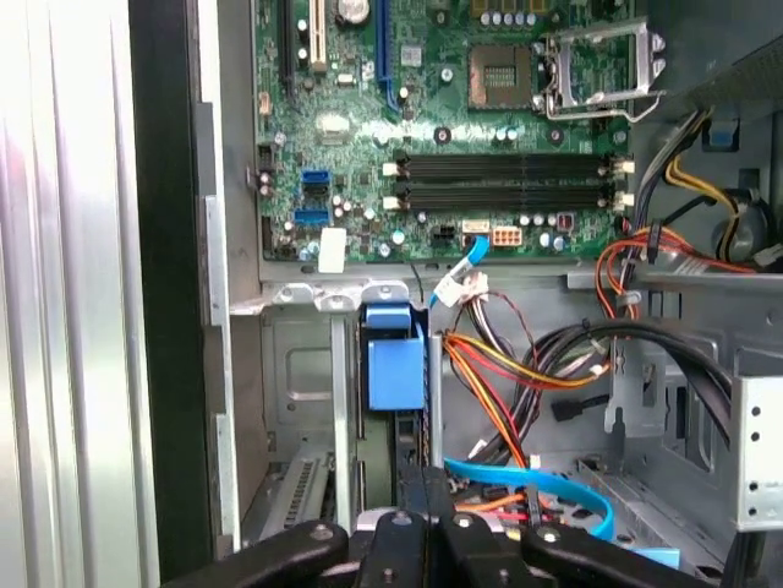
The processor chip located at (502,72) — how wide is it in reality?
a: 40 millimeters
b: 80 millimeters
a

From the camera, how far is the processor chip located at (502,72)?
a: 315 millimeters
b: 144 millimeters
a

